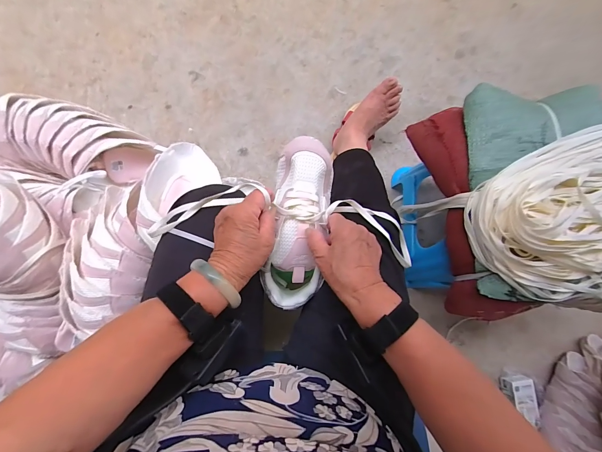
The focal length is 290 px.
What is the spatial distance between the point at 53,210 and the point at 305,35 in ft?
2.43

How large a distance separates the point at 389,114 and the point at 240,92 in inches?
15.51

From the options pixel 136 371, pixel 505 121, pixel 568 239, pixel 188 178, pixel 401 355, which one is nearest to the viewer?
pixel 136 371

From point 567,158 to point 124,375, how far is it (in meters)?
0.61

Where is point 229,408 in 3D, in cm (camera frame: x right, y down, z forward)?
(-6.7, 17.2, 27.9)

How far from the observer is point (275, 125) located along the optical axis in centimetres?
79.3

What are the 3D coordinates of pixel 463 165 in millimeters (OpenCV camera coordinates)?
(260, -96, 473)

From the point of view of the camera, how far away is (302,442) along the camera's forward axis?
0.23m

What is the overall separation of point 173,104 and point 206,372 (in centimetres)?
71.3

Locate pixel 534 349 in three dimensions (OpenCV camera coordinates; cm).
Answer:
(59.9, 31.6, 75.7)

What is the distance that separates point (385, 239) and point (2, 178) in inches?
24.49

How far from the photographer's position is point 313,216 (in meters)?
0.38

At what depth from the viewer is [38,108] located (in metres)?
0.60

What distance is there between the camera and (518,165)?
44.2 cm

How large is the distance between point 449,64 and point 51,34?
3.505ft

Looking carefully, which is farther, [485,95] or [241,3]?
[241,3]

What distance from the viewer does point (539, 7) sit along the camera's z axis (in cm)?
86.8

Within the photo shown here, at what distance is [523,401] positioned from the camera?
0.70m

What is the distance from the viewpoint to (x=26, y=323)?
1.662 ft

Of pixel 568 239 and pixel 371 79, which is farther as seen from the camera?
pixel 371 79

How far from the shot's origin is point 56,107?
614 mm

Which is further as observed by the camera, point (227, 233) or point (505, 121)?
point (505, 121)

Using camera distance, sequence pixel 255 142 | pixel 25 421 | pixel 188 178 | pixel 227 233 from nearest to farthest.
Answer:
pixel 25 421 → pixel 227 233 → pixel 188 178 → pixel 255 142
